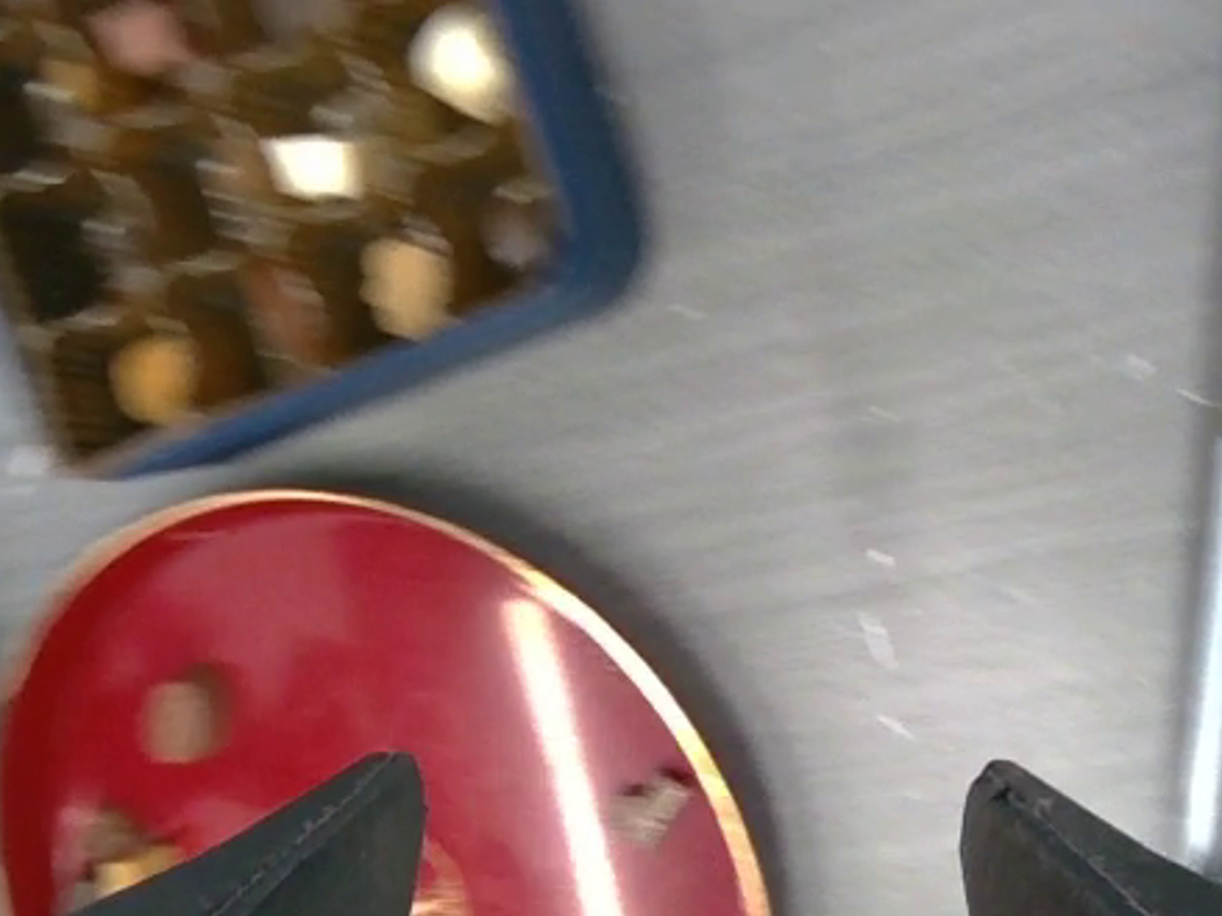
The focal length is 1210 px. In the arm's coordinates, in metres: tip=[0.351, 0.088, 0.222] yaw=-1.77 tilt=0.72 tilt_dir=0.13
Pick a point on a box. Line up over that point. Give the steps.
Box: pixel (251, 176)
Going straight down, the gripper lands at: (900, 553)
Offset right in the image ≈ -0.178 m
Offset up in the image ≈ 0.107 m
Image right, in the arm's axes = (cos(yaw), sin(yaw)) = (cos(-1.77), sin(-1.77)) = (-0.198, -0.980)
Image up, in the arm's axes = (-sin(yaw), cos(yaw)) = (0.980, -0.198)
Move = offset right * image right + offset up * image up = -0.178 * (-0.198, -0.980) + 0.107 * (0.980, -0.198) = (0.140, 0.153) m
New position = tip + move = (0.351, 0.088) + (0.140, 0.153) = (0.491, 0.241) m
Length of the move = sqrt(0.140^2 + 0.153^2) = 0.207 m
Lined up to begin with (within 0.02 m)? 0.207 >= 0.02, so no
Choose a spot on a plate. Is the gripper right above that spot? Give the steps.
Plate: pixel (293, 650)
Going straight down, the gripper lands at: (900, 553)
Offset right in the image ≈ -0.206 m
Offset up in the image ≈ -0.040 m
Image right, in the arm's axes = (cos(yaw), sin(yaw)) = (cos(-1.77), sin(-1.77)) = (-0.198, -0.980)
Image up, in the arm's axes = (-sin(yaw), cos(yaw)) = (0.980, -0.198)
Move = offset right * image right + offset up * image up = -0.206 * (-0.198, -0.980) + (-0.040) * (0.980, -0.198) = (0.002, 0.210) m
New position = tip + move = (0.351, 0.088) + (0.002, 0.210) = (0.353, 0.298) m
Length of the move = sqrt(0.002^2 + 0.210^2) = 0.210 m
Lined up (within 0.02 m)? 0.210 >= 0.02, so no
